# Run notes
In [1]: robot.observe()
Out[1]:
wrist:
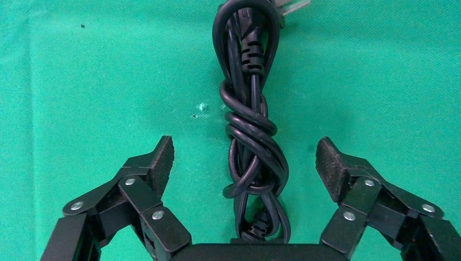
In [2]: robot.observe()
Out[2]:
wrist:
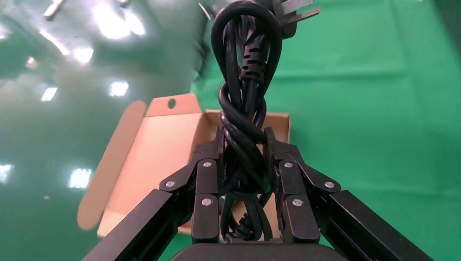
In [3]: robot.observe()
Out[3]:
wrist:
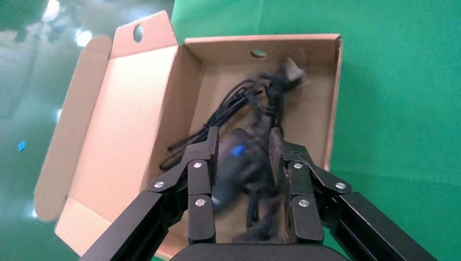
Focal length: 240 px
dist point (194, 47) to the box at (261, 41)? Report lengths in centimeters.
9.2 cm
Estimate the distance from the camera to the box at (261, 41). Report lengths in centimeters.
25.6 cm
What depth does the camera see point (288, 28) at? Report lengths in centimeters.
29.3 cm
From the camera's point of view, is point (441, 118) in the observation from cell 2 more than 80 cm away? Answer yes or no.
No
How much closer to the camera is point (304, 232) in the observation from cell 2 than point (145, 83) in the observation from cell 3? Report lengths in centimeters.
23.1 cm
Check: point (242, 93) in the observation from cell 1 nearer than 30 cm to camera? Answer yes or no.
Yes
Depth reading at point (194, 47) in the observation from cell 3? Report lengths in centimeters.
30.0 cm
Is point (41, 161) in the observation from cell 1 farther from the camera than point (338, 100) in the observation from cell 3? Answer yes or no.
No
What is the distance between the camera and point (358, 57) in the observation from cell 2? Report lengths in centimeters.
53.7 cm
